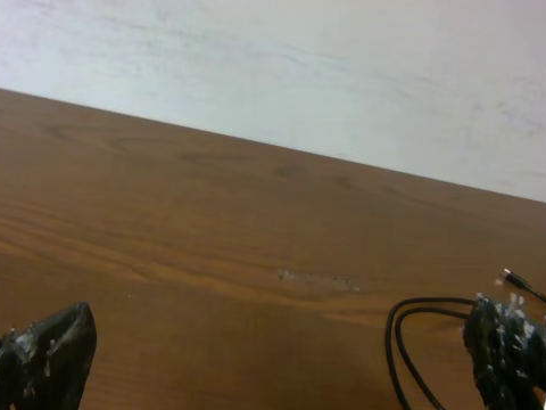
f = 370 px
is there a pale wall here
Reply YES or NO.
YES.
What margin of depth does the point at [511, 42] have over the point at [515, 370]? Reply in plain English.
By about 445 mm.
